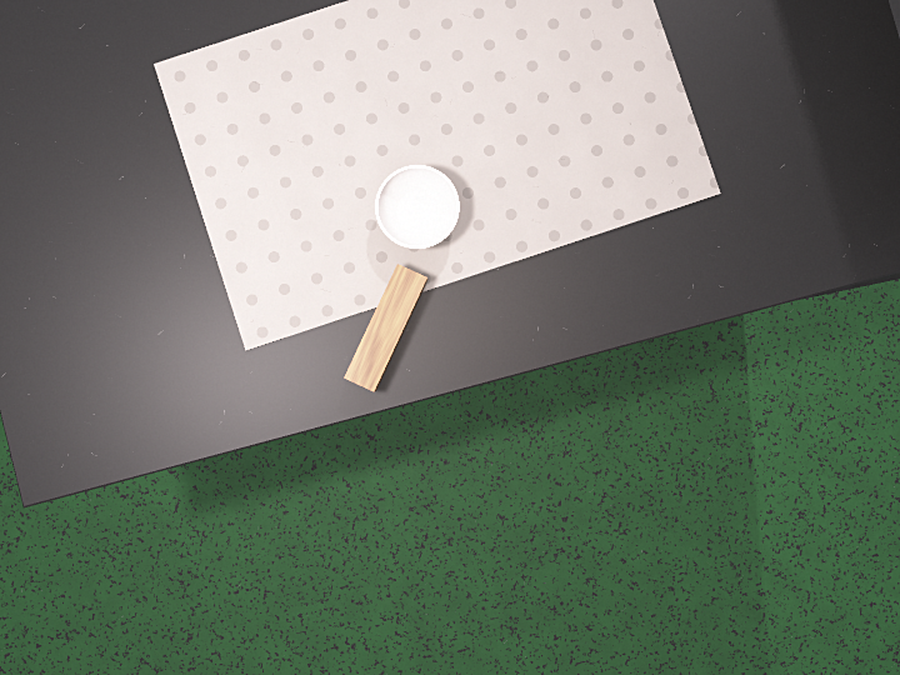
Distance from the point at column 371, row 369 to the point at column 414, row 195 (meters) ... 0.18
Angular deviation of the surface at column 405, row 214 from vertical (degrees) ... 90
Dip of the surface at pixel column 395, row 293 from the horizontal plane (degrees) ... 0
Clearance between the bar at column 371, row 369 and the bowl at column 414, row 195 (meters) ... 0.02
